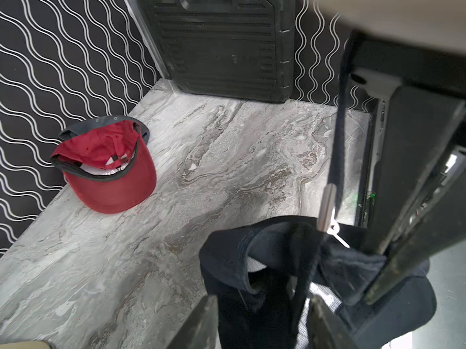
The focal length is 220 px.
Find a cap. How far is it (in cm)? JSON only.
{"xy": [104, 160], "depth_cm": 54.9}
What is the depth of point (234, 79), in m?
0.61
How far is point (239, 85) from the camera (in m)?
0.62
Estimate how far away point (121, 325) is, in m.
0.39
